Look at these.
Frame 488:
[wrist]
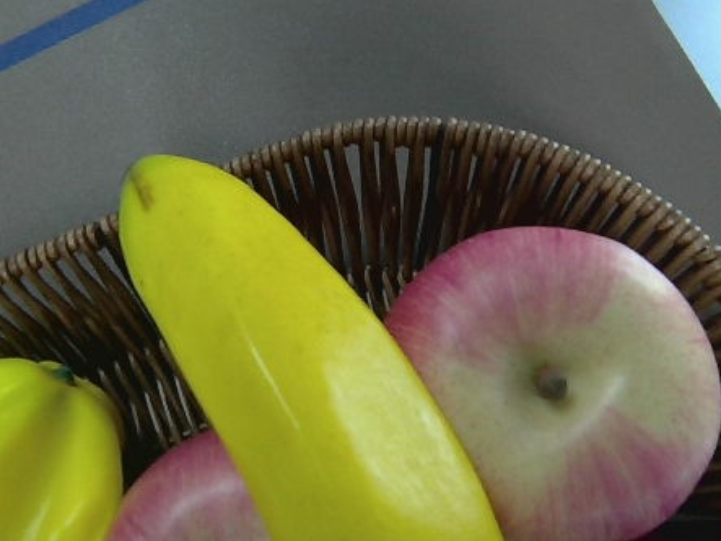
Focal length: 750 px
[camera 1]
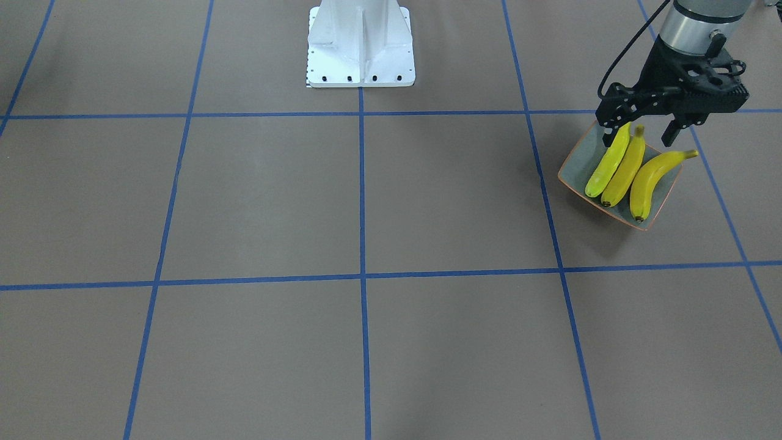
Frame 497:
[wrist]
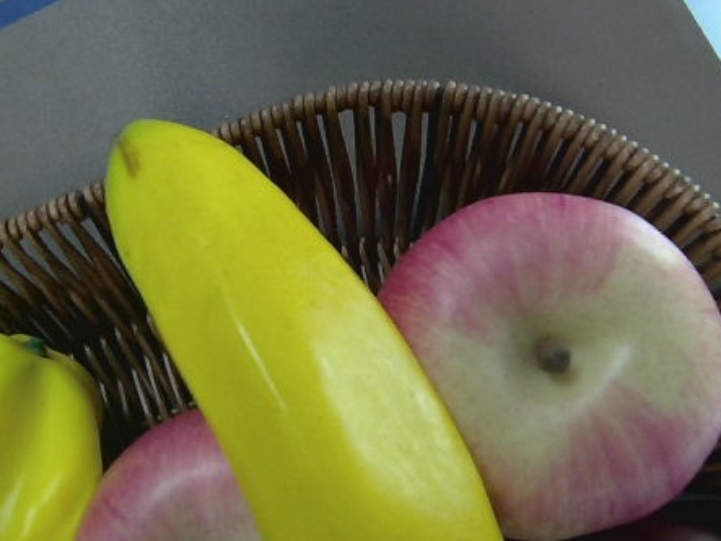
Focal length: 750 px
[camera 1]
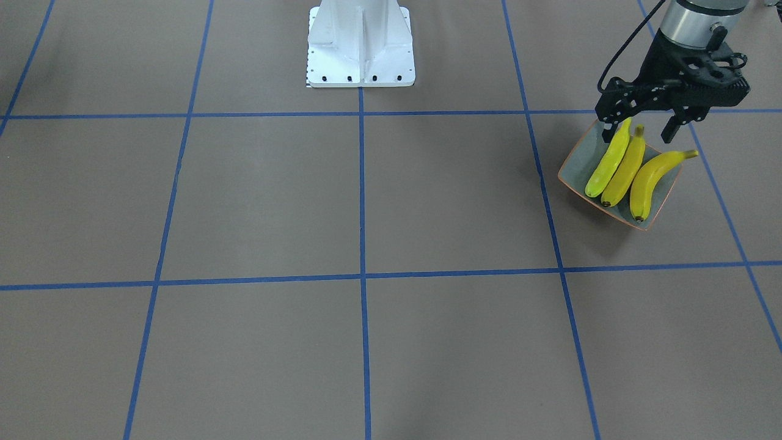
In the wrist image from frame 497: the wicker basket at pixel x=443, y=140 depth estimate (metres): 0.22
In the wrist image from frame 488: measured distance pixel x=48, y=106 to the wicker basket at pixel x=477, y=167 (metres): 0.16
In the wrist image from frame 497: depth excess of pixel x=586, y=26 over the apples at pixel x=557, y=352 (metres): 0.10
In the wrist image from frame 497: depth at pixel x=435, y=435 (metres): 0.14
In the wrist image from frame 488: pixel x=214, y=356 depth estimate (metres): 0.16
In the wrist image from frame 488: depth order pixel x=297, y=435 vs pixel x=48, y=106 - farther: pixel x=48, y=106
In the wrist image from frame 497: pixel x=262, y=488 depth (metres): 0.14
